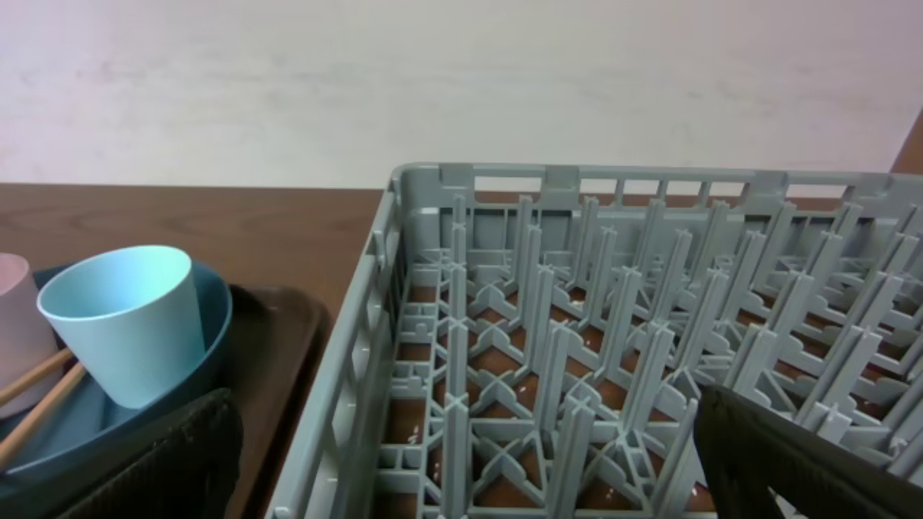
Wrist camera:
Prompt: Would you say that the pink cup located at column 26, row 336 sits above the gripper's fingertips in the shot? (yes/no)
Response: Yes.

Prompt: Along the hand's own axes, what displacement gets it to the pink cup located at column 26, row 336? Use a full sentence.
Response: Move the gripper 256 mm to the left, 86 mm down and 157 mm forward.

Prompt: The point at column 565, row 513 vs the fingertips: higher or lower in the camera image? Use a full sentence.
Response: In the camera image, the point at column 565, row 513 appears lower than the fingertips.

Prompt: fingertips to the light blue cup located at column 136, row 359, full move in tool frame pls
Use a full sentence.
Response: Move the gripper 185 mm to the left, 93 mm down and 145 mm forward.

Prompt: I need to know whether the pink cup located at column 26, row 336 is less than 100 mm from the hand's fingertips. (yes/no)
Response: no

